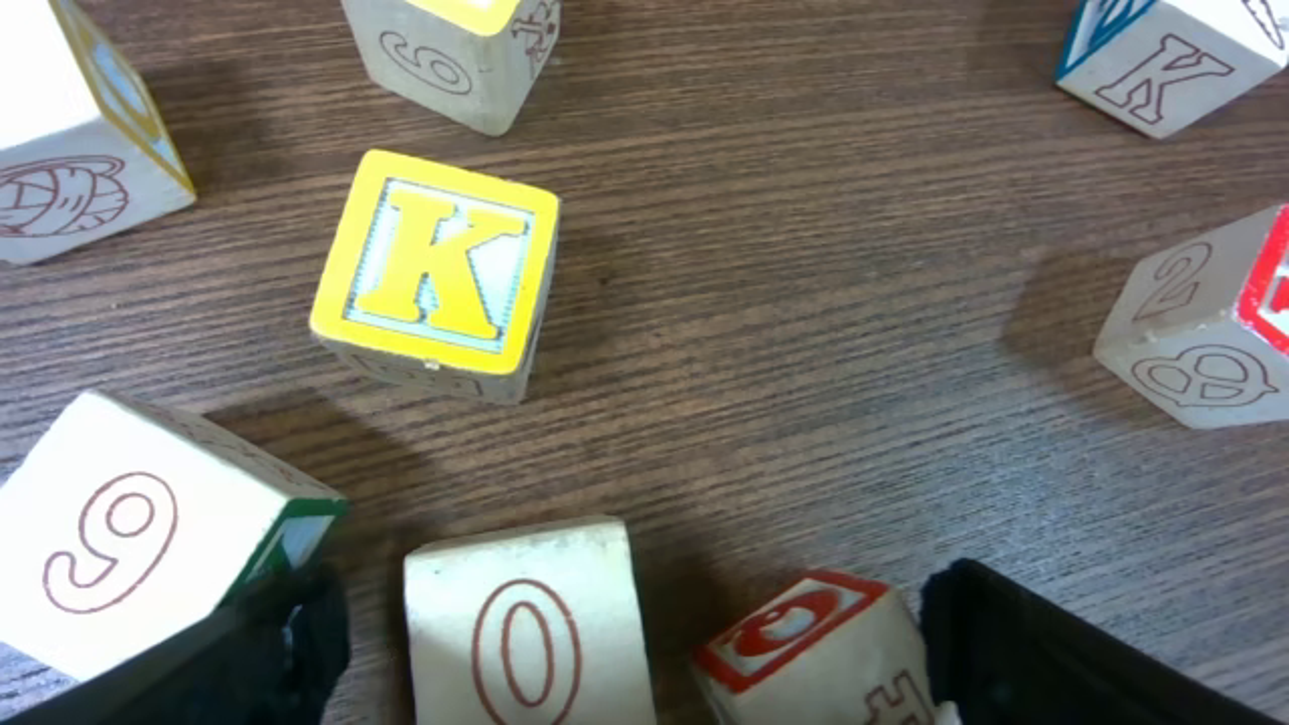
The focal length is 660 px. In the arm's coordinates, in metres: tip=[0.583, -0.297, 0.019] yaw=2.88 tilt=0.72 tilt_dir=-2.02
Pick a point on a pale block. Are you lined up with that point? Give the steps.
Pale block: at (526, 635)
Going straight down, the gripper lands at: (639, 594)
Error right in the image ≈ -0.016 m
Error up in the image ≈ -0.005 m
Image right, in the arm's axes = (cos(yaw), sin(yaw)) = (cos(2.88), sin(2.88)) = (-0.966, 0.259)
Image up, in the arm's axes = (-sin(yaw), cos(yaw)) = (-0.259, -0.966)
Move = error right × image right + error up × image up = -0.016 × (-0.966, 0.259) + (-0.005) × (-0.259, -0.966) = (0.017, 0.001) m
Goal = tip + move = (0.583, -0.297) + (0.017, 0.001) = (0.600, -0.296) m
Distance to move = √(0.017² + 0.001²) = 0.017 m
Lined up (within 0.02 m)? 0.017 < 0.02, so yes
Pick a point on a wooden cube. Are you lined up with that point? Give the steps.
Wooden cube: at (91, 168)
Going straight down, the gripper lands at: (639, 594)
Error right in the image ≈ -0.086 m
Error up in the image ≈ 0.063 m
Image right, in the arm's axes = (cos(yaw), sin(yaw)) = (cos(2.88), sin(2.88)) = (-0.966, 0.259)
Image up, in the arm's axes = (-sin(yaw), cos(yaw)) = (-0.259, -0.966)
Move = error right × image right + error up × image up = -0.086 × (-0.966, 0.259) + 0.063 × (-0.259, -0.966) = (0.067, -0.083) m
Goal = tip + move = (0.583, -0.297) + (0.067, -0.083) = (0.650, -0.380) m
Distance to move = √(0.067² + (-0.083)²) = 0.107 m
Lined up (within 0.02 m)? 0.107 ≥ 0.02, so no
